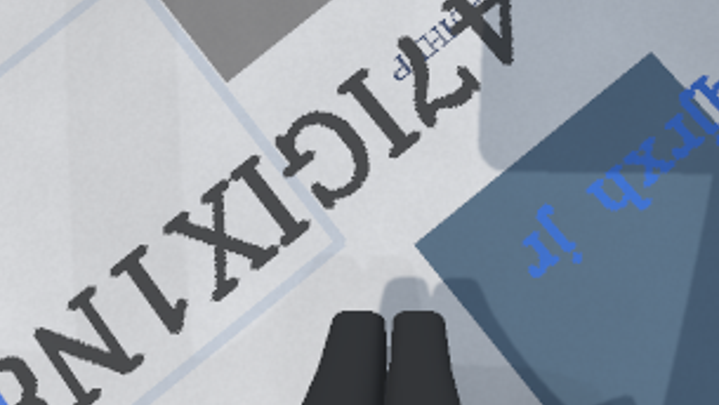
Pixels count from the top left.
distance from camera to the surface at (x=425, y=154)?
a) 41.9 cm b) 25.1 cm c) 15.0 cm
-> c
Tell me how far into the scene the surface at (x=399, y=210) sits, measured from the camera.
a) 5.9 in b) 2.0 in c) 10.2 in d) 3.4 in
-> a
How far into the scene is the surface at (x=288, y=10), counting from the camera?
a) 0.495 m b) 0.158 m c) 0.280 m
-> b
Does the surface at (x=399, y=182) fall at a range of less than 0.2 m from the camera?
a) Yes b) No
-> a
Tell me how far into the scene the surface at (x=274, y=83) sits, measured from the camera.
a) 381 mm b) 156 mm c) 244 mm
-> b
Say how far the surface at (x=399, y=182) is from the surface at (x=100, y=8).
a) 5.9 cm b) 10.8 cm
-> a
